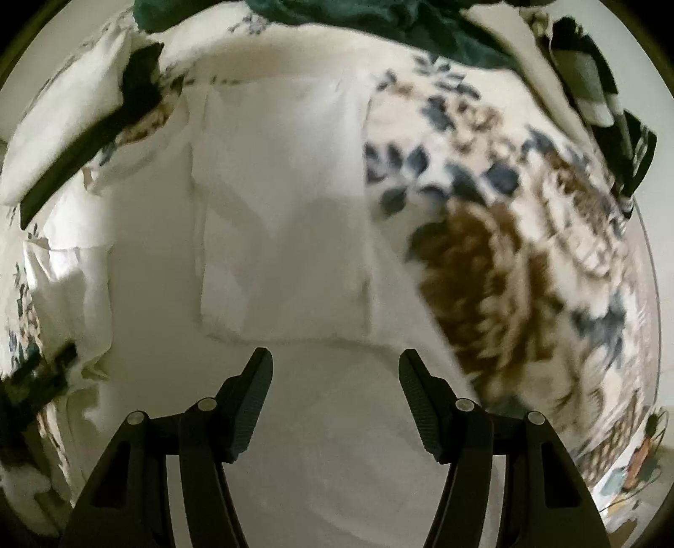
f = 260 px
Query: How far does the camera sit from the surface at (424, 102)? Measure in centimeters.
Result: about 19.9 cm
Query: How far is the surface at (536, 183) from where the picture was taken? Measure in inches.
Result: about 7.9 in
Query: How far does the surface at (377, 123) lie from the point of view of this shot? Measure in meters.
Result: about 0.187 m
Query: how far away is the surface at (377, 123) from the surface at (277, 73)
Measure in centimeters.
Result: about 11.4 cm
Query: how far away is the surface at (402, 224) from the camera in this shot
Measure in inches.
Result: about 6.9 in
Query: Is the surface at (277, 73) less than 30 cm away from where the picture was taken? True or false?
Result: true
